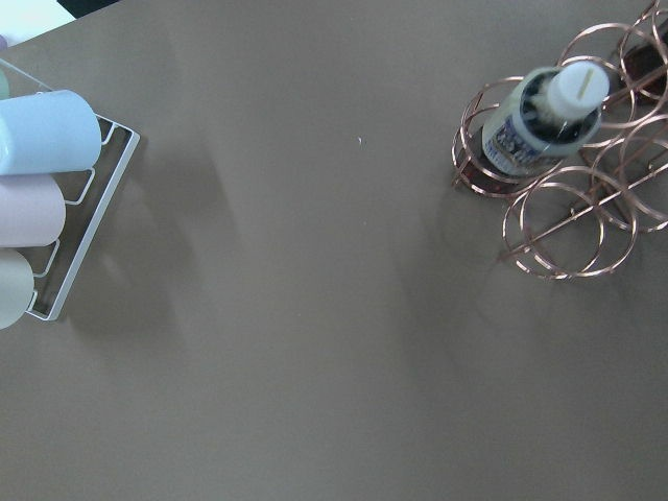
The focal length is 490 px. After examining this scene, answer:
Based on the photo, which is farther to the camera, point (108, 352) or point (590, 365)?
point (108, 352)

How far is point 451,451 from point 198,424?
0.744ft

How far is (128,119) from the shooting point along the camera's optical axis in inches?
19.34

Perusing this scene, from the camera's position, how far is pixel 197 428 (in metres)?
0.44

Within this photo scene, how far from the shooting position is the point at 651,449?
404 mm

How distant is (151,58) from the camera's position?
493 mm

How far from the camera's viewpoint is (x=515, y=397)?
1.375 ft

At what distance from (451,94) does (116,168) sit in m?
0.33

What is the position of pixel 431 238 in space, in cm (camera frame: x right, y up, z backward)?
(8.9, 1.4, -44.7)

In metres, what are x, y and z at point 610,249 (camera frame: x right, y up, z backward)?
(0.246, 0.003, -0.433)

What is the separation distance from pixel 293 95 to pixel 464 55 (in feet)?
0.55

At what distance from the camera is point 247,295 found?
457 mm

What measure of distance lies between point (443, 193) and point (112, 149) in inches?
12.93

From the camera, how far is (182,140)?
484mm

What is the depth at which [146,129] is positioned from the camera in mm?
489

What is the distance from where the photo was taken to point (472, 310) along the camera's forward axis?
0.43 m

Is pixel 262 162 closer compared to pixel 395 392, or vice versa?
pixel 395 392

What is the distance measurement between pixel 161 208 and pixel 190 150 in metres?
0.06

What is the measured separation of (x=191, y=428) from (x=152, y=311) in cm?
11.5

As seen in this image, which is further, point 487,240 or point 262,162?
point 262,162

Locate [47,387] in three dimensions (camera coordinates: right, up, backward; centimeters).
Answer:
(-27.5, -12.9, -46.4)
